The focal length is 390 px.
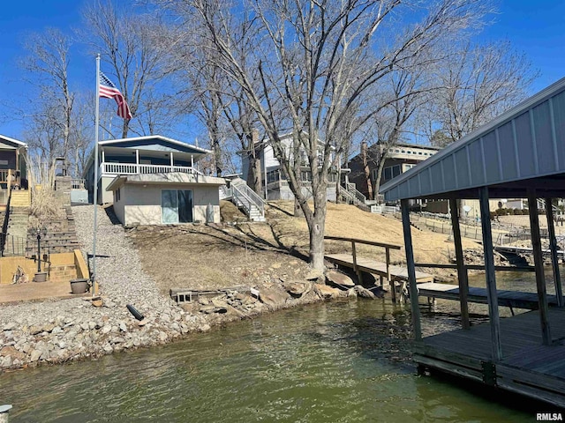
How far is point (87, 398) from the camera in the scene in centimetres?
640

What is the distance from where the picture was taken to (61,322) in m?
9.17

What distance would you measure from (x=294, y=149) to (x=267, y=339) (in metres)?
10.2

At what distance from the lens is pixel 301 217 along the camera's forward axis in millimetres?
24812

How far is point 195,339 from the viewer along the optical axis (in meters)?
9.62

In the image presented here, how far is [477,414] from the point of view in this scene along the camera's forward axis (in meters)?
5.24

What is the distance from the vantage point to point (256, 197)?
24938mm

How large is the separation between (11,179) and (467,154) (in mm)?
27439

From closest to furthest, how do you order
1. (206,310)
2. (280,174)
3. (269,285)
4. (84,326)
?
(84,326) → (206,310) → (269,285) → (280,174)

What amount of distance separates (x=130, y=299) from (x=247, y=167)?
28810 mm

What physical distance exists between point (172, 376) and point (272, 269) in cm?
797

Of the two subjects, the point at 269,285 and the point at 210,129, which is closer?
the point at 269,285

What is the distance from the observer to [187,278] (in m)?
13.1

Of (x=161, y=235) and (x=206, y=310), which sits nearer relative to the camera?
(x=206, y=310)

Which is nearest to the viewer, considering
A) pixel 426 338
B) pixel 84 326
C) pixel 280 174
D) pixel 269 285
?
pixel 426 338

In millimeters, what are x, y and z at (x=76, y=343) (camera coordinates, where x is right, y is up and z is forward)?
(-4604, -2948, 8672)

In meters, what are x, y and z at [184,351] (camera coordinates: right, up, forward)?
(-2.20, -3.15, 8.75)

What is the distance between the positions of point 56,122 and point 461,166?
42597 mm

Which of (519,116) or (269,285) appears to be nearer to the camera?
(519,116)

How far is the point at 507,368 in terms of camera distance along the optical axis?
5.39 metres

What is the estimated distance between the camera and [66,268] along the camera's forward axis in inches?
572

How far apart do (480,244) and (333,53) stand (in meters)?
15.7

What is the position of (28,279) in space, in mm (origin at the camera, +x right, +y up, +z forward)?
(-8856, -2387, 13547)
